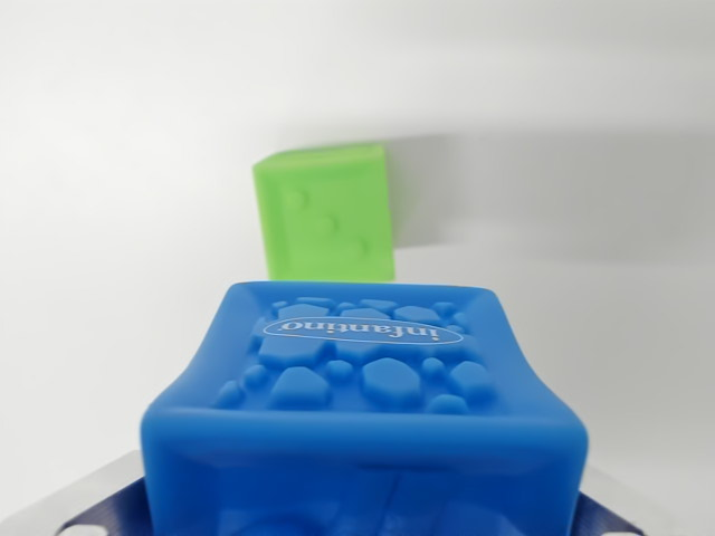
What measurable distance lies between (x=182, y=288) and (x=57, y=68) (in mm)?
120

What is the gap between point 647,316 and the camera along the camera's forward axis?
301 mm

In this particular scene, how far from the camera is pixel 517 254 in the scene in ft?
0.96

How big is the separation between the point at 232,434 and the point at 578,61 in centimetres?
25.7

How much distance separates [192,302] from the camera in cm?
30.1

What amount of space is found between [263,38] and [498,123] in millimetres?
119

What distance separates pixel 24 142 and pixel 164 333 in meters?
0.12

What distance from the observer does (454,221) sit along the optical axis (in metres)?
0.29

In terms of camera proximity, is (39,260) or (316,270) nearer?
(316,270)

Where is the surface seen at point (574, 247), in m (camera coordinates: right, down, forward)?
(0.107, -0.012, 0.291)

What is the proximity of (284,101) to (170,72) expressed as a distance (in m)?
0.06

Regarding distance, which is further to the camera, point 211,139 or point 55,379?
point 55,379

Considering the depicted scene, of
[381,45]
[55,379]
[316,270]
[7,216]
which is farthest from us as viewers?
[55,379]

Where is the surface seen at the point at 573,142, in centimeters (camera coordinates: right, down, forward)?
(10.1, -6.2, 27.7)

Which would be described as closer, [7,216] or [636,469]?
[7,216]

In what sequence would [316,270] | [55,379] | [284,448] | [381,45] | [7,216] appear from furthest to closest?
[55,379]
[7,216]
[381,45]
[316,270]
[284,448]

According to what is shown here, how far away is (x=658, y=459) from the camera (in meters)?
0.33

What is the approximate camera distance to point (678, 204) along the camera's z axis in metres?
0.28

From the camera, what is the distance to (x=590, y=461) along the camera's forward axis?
1.069ft

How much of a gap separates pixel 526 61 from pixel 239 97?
13.7cm

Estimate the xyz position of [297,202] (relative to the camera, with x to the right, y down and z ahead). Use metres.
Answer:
(-0.028, -0.028, 0.234)

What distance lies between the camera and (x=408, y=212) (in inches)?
11.29

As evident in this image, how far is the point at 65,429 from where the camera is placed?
0.32 metres
